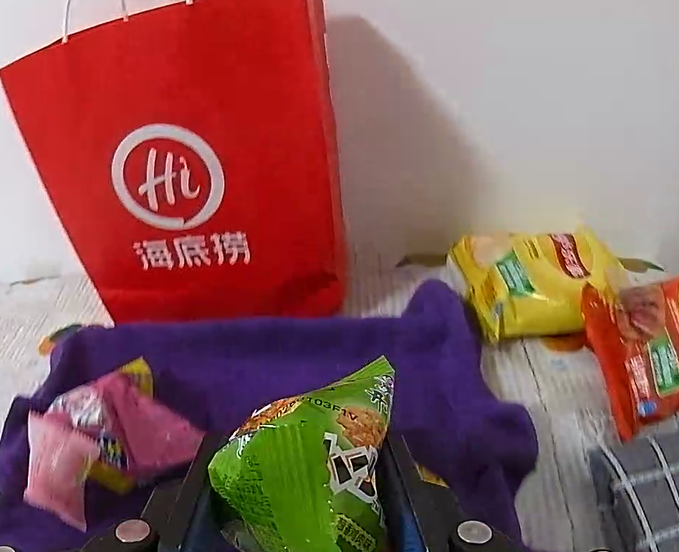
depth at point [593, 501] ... 24 centimetres.
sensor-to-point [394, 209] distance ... 44 centimetres.
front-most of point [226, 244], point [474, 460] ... Point [474, 460].
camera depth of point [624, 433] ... 26 centimetres.
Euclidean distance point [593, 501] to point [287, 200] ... 29 centimetres.
